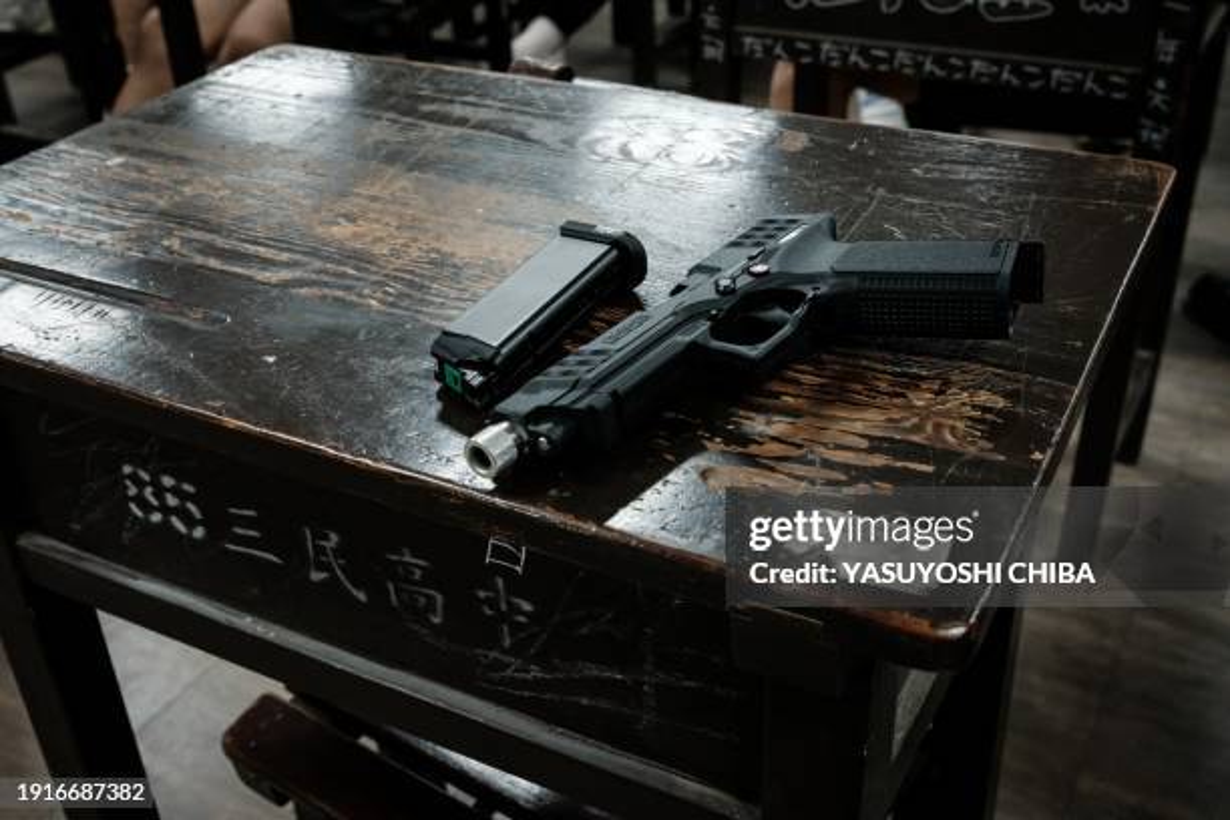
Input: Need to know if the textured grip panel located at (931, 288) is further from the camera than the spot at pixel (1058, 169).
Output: Nope
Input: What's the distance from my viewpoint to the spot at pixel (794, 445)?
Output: Somewhere near 67.1 cm.
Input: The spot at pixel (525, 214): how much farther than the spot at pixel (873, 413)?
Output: Estimated 16.9 cm.
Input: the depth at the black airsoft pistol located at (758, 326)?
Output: The black airsoft pistol located at (758, 326) sits about 71.4 cm away.
